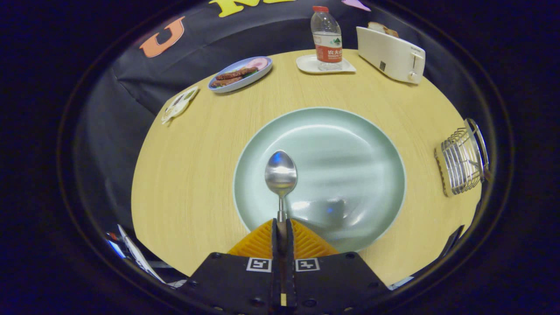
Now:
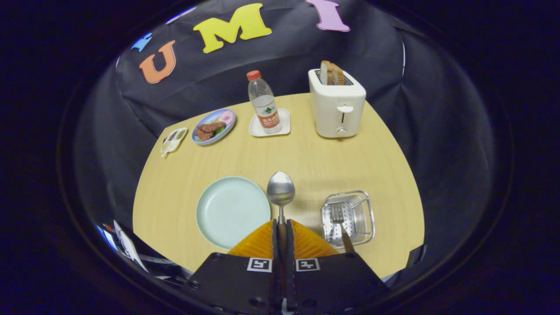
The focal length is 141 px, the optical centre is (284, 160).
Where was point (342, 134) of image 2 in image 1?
[409, 79]
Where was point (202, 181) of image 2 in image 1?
[236, 134]
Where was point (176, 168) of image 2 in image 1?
[184, 130]
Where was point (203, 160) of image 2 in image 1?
[232, 107]
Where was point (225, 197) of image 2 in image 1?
[297, 148]
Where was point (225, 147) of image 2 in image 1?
[267, 87]
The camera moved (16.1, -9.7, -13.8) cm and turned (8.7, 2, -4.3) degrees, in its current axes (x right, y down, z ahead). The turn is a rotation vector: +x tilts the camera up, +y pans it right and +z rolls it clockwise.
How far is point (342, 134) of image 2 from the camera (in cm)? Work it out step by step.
Same point in image 1: (409, 79)
Lens distortion: too large to triangulate
Depth by eye ≈ 34.6 cm
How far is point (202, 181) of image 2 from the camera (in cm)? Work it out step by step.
Same point in image 1: (236, 134)
Lens distortion: too large to triangulate
Depth by eye ≈ 37.5 cm
